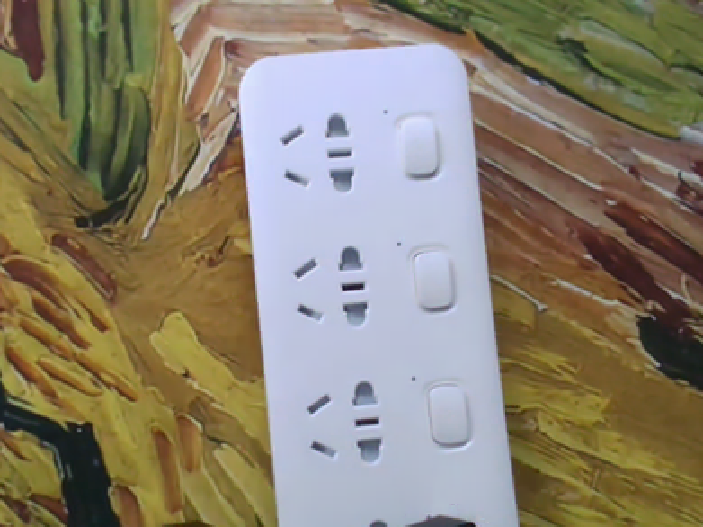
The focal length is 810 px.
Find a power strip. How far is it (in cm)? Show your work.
Pixel: (373, 279)
Edge pixels: (259, 310), (488, 287)
Size in pixels = √((488 − 259)² + (310 − 287)²) = 230 px
Physical size ≈ 7.0 cm
Distance from the camera = focal length × physical size / size in pixels = 810 × 7.0 / 230 = 24.7 cm
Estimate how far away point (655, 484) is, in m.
0.28
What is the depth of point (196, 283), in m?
0.28
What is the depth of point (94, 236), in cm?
27.5
